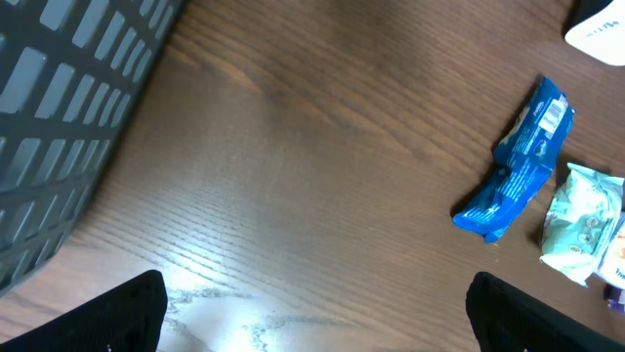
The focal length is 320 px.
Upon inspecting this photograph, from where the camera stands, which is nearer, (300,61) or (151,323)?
(151,323)

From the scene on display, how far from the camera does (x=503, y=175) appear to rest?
12.23 inches

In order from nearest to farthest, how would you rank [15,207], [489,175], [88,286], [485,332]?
[485,332] → [15,207] → [88,286] → [489,175]

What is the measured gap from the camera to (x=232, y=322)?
298mm

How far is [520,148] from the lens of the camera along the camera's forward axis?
30.2cm

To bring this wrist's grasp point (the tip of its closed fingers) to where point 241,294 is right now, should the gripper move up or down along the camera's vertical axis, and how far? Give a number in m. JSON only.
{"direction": "down", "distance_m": 0.077}

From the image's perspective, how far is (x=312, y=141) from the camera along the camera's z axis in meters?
0.300

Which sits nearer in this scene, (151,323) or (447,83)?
(151,323)

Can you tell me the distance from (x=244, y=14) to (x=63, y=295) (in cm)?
29.3

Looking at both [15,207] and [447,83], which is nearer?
[15,207]

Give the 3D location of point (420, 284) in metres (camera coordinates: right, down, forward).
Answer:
(0.111, 0.112, 0.330)

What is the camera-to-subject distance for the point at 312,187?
11.94 inches

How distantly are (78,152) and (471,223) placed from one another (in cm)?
33.9

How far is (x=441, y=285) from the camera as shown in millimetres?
335

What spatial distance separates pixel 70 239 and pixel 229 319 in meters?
0.154

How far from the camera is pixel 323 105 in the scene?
30.0 centimetres

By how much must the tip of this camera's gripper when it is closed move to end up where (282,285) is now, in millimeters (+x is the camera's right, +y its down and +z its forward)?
(-29, 70, 209)

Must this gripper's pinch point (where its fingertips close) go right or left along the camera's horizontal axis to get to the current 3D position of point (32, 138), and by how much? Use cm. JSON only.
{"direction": "left", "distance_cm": 14.1}

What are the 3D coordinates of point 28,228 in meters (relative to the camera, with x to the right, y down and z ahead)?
(-0.175, 0.032, 0.193)

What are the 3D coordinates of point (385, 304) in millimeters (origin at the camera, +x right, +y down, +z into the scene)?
(73, 131, 325)

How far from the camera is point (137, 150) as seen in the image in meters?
0.274

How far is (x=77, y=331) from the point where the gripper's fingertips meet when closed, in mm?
57

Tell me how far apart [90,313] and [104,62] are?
17.7cm

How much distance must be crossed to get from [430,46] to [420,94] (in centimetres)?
4.9

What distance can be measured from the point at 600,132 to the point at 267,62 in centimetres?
38.2

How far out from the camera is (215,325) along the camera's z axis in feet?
0.969

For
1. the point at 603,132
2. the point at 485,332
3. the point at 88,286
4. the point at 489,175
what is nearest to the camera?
the point at 485,332
